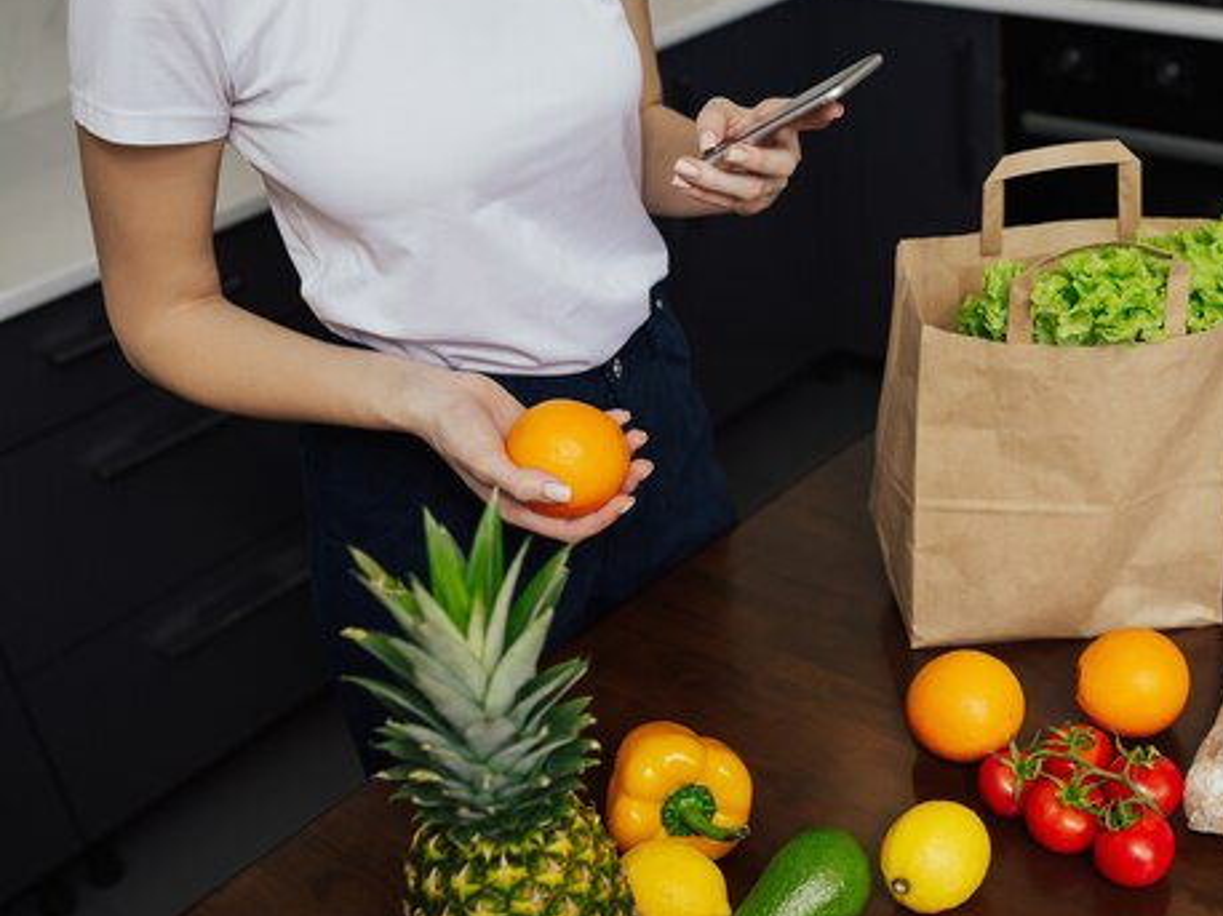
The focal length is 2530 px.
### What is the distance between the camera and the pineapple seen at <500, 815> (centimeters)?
Around 146 cm.

